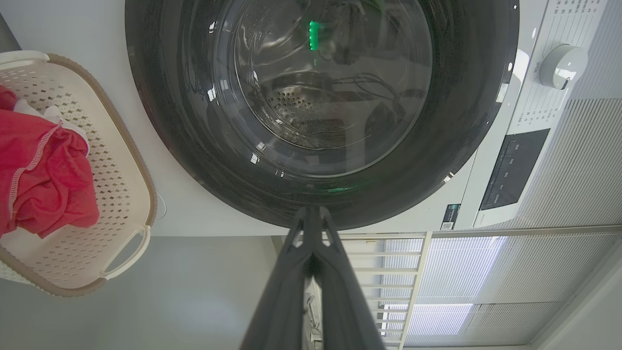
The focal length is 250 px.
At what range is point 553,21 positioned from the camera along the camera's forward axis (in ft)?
0.994

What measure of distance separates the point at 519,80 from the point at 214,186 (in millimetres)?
490

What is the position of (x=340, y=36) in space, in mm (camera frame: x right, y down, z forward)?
(42, -195, 358)

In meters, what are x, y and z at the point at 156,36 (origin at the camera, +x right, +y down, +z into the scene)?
(-0.192, -0.173, 0.313)

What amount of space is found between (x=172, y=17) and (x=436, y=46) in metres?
0.329

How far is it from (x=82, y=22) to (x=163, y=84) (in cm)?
15.3

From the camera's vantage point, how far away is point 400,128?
0.383 metres

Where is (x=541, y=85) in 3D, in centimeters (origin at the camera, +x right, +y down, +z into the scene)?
(33.5, -13.0, 34.8)

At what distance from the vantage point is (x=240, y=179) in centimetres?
41.8

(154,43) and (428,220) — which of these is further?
(428,220)

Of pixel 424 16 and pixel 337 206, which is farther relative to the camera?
pixel 337 206

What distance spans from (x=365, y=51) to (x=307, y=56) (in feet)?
0.277

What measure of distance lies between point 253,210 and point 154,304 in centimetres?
47.0

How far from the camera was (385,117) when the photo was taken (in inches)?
15.20

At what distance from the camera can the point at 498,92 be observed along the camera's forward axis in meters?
0.301

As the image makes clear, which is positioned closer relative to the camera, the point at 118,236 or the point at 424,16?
the point at 424,16

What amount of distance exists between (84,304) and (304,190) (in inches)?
19.41

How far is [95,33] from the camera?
0.352 metres

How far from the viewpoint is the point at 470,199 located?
45.7cm

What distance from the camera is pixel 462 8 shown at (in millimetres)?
281

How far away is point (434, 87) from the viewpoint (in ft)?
1.129
